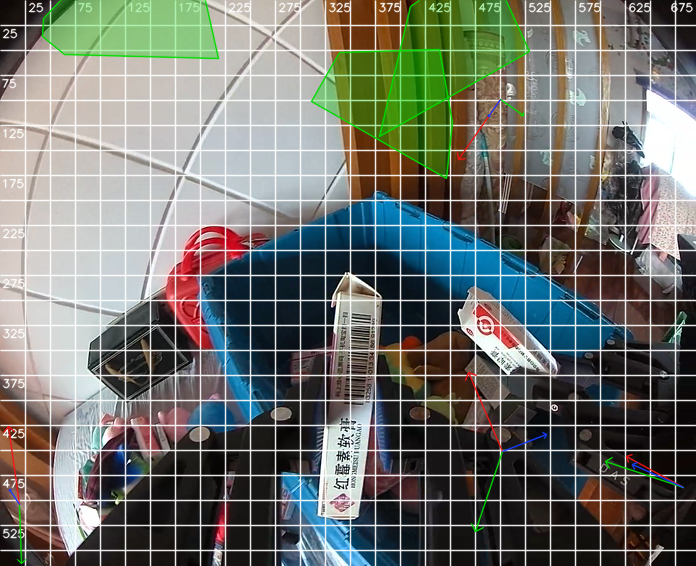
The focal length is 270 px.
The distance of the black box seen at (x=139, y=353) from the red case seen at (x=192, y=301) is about 8.6 in.
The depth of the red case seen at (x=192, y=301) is 21.2 in.
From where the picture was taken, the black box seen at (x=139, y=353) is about 20.1 in away.
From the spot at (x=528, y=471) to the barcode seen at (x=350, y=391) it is 2.9 in.
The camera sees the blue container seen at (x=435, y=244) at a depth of 19.3 in.
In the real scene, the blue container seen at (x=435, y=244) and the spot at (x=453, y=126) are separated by 15.5 in, point to point.
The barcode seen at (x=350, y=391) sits 4.1 in from the camera.
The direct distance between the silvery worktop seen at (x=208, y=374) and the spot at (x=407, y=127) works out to 32.2 in.
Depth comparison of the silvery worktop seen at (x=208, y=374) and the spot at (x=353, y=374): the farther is the silvery worktop seen at (x=208, y=374).
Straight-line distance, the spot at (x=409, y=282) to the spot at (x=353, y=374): 20.3 in.
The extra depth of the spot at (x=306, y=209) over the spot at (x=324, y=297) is 7.0 in.
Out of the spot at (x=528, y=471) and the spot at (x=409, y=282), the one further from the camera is the spot at (x=409, y=282).
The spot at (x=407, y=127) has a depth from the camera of 23.1 in.
